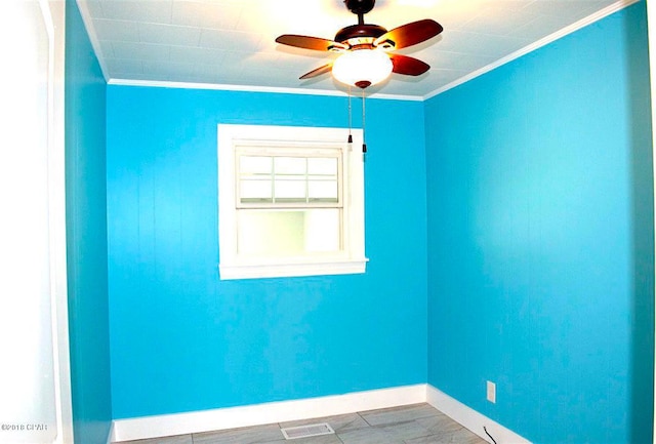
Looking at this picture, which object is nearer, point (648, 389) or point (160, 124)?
point (648, 389)

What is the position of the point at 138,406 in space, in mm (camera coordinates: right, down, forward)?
(-1330, 1298, 3504)

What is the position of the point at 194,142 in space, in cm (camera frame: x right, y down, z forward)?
(-98, -58, 363)

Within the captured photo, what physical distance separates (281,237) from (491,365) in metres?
1.80

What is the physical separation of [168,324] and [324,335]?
1176 millimetres

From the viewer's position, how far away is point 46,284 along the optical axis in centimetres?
118

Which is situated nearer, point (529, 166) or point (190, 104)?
point (529, 166)

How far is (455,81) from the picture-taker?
3.67 meters

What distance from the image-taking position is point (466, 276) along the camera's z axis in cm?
362

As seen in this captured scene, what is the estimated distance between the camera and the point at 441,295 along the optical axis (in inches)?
156

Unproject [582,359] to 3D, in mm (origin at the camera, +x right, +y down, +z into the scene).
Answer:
(1351, 729, 2643)

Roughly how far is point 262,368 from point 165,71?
88.1 inches

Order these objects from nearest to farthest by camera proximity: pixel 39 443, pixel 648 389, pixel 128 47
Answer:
pixel 39 443 → pixel 648 389 → pixel 128 47

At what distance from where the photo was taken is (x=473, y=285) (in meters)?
3.54

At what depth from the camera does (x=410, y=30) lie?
81.9 inches

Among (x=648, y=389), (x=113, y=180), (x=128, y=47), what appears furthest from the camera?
(x=113, y=180)

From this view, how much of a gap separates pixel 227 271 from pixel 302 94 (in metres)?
1.47

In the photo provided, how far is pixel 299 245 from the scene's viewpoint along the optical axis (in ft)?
13.1

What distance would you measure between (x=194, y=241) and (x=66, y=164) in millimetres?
1858

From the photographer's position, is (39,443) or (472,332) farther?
(472,332)

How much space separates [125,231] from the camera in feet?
11.4

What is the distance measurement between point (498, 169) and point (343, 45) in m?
1.54

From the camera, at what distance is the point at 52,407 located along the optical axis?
46.8 inches
